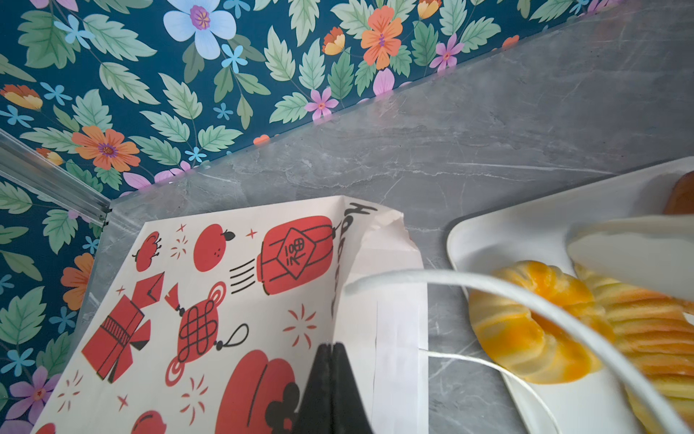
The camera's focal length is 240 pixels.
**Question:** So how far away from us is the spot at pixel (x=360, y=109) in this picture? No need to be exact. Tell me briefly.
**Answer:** Somewhere near 17 inches.

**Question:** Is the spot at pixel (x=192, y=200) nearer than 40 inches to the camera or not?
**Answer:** yes

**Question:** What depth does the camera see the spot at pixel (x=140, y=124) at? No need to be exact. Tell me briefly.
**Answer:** Estimated at 16 inches.

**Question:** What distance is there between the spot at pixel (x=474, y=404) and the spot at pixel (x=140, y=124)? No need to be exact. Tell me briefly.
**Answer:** Roughly 22 inches.

